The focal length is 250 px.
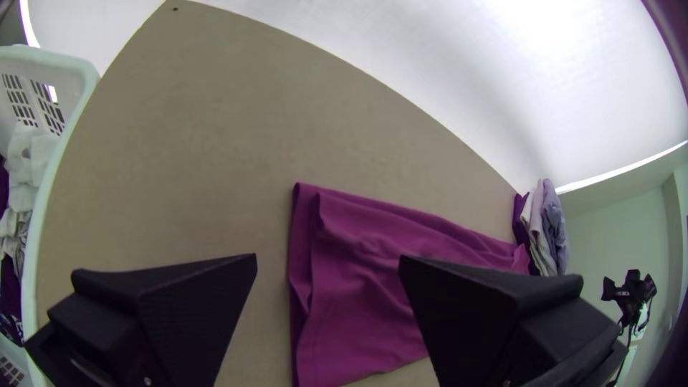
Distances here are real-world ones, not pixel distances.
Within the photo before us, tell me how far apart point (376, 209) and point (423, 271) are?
0.175 meters

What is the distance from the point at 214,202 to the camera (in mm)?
181

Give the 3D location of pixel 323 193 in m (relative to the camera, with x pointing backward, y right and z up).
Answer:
(-0.225, -0.003, 0.005)

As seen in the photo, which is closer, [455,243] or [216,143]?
[216,143]

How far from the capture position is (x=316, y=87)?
0.267 m

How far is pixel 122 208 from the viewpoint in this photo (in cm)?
13.8

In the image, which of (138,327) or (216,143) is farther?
(216,143)

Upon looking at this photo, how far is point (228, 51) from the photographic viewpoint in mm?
215

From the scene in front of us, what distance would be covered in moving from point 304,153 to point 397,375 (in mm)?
278

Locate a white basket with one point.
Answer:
[68,107]

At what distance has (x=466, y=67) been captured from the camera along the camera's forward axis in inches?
13.37

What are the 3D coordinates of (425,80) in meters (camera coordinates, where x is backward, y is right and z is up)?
(-0.381, 0.176, 0.210)

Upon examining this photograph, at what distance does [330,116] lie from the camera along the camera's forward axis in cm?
26.6

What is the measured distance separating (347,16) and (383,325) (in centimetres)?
39.9

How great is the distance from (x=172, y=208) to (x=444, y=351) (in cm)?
19.0

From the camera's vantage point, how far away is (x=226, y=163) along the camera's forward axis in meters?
0.192

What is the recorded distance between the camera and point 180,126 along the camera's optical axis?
17.6 centimetres

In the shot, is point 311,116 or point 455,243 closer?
point 311,116
